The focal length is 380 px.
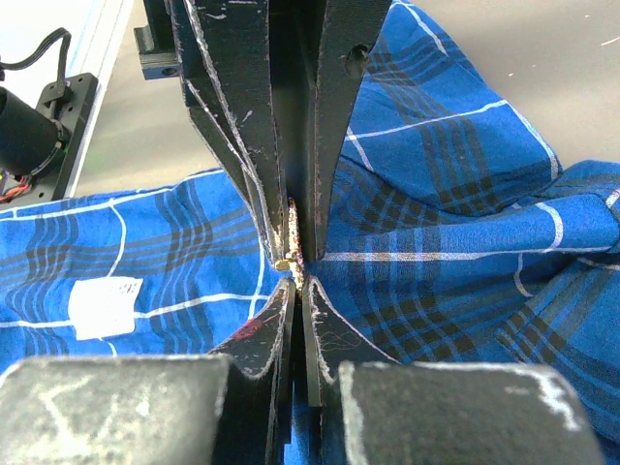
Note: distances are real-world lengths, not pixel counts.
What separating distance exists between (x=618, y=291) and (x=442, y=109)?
13.9 centimetres

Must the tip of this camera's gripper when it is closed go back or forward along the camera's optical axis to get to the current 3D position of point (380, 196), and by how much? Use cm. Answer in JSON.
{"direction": "forward", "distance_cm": 6.2}

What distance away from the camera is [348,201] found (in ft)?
0.659

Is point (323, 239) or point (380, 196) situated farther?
point (380, 196)

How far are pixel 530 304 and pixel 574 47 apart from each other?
184 millimetres

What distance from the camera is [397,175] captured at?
0.214m

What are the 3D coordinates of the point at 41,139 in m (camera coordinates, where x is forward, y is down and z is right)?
(0.344, -0.089, -0.246)

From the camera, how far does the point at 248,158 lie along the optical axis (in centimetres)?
12.0

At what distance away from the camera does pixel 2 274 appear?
309 millimetres

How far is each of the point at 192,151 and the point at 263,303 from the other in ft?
0.534

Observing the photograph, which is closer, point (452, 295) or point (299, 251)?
point (299, 251)

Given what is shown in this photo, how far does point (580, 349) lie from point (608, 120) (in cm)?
14.5

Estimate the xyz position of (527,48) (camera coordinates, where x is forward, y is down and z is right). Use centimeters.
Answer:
(25.8, -12.8, 14.9)

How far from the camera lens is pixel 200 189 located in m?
0.274

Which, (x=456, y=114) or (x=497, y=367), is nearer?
(x=497, y=367)

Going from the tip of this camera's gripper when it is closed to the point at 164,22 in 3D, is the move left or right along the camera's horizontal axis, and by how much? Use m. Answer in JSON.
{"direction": "left", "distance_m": 0.050}

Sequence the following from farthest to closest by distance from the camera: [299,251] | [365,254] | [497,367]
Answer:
[365,254] → [299,251] → [497,367]

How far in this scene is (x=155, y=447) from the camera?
3.0 centimetres

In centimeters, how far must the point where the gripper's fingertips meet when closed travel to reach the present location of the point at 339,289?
2.7

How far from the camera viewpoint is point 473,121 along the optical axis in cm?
22.2

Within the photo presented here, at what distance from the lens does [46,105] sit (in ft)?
1.318

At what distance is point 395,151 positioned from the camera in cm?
21.7

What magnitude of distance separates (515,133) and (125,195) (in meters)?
0.283

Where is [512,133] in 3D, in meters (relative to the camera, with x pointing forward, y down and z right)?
(0.220, -0.060, 0.119)

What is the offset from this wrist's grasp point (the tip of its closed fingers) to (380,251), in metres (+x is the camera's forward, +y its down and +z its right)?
(0.018, -0.013, 0.035)

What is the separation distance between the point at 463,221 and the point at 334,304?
9.5 centimetres

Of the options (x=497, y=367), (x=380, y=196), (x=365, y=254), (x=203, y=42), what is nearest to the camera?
(x=497, y=367)
